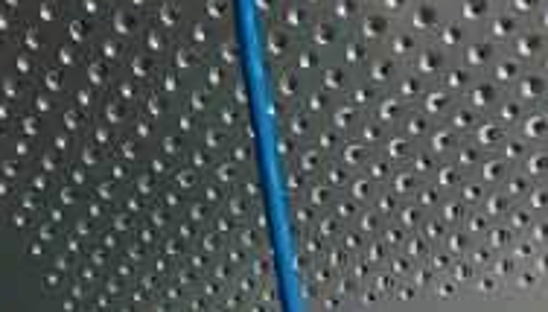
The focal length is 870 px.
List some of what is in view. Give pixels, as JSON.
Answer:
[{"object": "blue cable", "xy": [266, 141]}]

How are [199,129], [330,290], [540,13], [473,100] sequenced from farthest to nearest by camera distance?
[330,290] → [199,129] → [473,100] → [540,13]

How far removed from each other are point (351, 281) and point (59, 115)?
156mm

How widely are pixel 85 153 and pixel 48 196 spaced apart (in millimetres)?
34

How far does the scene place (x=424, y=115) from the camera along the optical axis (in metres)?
0.370

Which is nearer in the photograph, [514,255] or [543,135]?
[543,135]

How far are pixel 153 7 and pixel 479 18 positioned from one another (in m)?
0.127

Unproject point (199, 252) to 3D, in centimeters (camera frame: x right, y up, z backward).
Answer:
(-3.7, -4.7, -43.2)

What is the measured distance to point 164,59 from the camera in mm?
371

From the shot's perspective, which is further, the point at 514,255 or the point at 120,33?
the point at 514,255

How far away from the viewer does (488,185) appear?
1.267 feet

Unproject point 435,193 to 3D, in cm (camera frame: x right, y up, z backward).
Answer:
(7.4, -1.7, -39.8)

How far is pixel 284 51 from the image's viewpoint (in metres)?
0.362

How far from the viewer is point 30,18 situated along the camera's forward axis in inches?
14.41

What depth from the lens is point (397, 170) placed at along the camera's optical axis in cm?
38.8

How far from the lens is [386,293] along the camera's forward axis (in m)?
0.427

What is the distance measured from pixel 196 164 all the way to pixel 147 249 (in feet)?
0.198

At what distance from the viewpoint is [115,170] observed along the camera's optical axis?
412 mm
